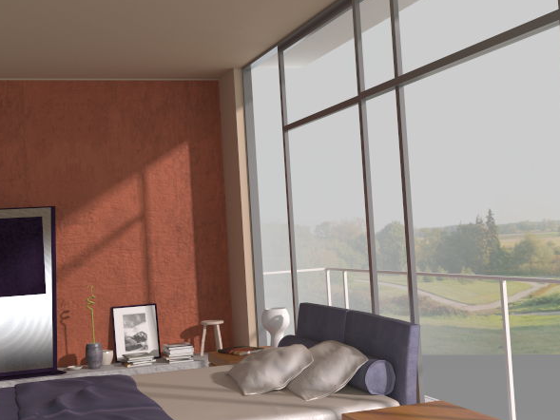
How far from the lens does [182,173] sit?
8838 millimetres

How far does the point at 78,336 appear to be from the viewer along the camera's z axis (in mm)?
8411

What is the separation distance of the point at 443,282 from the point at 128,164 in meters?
17.3

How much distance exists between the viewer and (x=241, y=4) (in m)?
6.15

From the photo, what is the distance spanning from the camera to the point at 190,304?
347 inches

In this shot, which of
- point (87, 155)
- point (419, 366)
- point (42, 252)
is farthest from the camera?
point (87, 155)

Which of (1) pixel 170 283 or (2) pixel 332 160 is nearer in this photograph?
(1) pixel 170 283

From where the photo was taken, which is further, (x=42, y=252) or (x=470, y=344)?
(x=470, y=344)

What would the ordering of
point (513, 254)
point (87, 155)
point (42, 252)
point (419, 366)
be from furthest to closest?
point (513, 254)
point (87, 155)
point (42, 252)
point (419, 366)

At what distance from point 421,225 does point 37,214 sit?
1805cm

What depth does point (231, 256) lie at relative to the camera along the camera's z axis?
8.86 metres

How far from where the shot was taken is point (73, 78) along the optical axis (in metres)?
8.50

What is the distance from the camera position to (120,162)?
8.63 metres

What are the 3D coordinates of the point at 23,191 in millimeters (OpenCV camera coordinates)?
(-2543, -184, 8297)

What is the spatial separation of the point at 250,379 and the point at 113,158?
427cm

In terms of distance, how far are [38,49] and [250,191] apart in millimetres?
2487

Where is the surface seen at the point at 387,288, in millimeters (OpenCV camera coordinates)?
(3184, 2326, 25146)

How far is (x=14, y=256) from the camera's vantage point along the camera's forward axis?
309 inches

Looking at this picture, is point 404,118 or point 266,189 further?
point 266,189

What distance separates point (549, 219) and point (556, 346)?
3.52 m

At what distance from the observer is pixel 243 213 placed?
8.44 m

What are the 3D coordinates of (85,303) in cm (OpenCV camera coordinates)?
(-196, 94, 844)

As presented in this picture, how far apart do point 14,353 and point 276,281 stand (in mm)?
18774
